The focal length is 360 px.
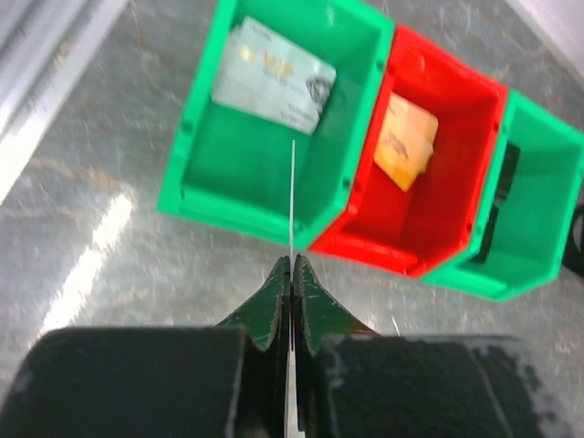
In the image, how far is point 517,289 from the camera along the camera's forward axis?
363mm

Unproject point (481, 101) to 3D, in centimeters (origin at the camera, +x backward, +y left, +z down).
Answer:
(-31.0, -16.1, -10.3)

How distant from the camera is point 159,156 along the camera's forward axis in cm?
28.1

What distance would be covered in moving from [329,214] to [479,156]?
0.146m

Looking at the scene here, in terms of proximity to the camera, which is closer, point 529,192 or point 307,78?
point 307,78

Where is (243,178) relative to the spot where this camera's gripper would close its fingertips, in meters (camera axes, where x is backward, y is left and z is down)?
(-0.154, 0.044, -0.055)

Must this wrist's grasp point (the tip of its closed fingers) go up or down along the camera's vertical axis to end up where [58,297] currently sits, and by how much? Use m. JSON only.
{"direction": "down", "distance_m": 0.038}

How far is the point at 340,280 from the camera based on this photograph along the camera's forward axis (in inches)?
13.65

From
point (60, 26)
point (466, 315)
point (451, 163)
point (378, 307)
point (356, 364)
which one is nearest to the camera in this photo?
point (356, 364)

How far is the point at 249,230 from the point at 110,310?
12.5cm

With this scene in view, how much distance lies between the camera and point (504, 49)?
39.9cm

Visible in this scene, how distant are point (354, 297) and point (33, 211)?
27.8cm

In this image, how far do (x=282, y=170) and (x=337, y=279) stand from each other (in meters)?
0.117

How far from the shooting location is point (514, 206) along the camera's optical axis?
0.390 meters

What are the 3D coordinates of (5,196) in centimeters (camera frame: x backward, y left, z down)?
(-24.8, 20.4, -1.6)

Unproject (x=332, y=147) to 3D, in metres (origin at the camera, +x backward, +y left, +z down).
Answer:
(-0.277, -0.027, -0.056)

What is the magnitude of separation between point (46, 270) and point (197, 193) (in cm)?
12.8

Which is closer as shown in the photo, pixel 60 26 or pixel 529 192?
pixel 60 26

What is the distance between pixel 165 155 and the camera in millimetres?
282

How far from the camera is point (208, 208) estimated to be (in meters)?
0.258

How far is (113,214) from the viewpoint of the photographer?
0.272 metres

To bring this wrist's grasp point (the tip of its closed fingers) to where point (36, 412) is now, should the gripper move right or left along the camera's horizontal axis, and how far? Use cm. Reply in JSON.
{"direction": "left", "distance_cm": 1.9}

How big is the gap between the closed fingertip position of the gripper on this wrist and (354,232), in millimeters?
202

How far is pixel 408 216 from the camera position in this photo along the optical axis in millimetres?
358

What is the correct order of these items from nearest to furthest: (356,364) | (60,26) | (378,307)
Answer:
(356,364)
(60,26)
(378,307)

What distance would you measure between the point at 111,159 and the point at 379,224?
24.1 cm

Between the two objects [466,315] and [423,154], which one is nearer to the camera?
[423,154]
